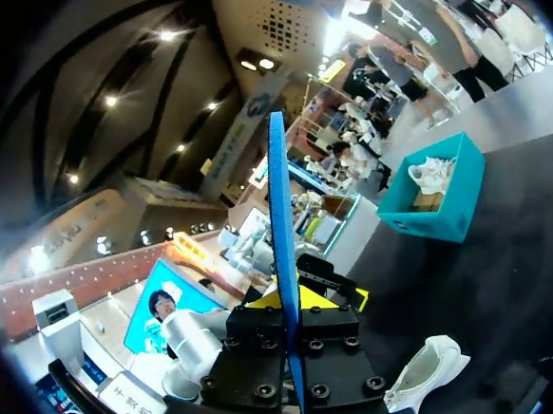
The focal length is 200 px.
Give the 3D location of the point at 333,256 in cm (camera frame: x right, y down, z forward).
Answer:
(41.0, 36.4, 138.7)

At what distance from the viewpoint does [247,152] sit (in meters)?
6.881

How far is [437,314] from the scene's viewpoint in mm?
309

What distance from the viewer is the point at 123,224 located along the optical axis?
3.672 metres

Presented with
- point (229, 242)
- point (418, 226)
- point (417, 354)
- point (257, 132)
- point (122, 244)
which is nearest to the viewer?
point (417, 354)

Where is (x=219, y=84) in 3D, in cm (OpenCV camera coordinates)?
(-191.9, -394.4, 537.1)

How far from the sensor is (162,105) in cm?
418.0

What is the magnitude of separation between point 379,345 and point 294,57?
6872mm

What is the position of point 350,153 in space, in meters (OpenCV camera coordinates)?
(0.981, -0.734, 2.503)

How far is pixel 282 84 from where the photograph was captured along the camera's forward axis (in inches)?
226.66

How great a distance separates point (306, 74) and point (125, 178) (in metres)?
6.184

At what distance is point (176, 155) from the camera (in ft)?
18.729

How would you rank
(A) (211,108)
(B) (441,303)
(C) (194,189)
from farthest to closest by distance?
1. (C) (194,189)
2. (A) (211,108)
3. (B) (441,303)

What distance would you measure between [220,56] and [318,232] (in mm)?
6053

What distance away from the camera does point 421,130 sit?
2.392 m

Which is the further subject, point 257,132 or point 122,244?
point 257,132

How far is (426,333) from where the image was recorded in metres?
0.302

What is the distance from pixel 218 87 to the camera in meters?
5.466

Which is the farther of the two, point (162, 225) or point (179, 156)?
point (179, 156)

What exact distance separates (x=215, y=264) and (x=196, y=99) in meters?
4.867

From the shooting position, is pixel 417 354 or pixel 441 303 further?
pixel 441 303

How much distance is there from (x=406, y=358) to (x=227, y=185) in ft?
23.757

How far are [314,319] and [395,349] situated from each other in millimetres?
521
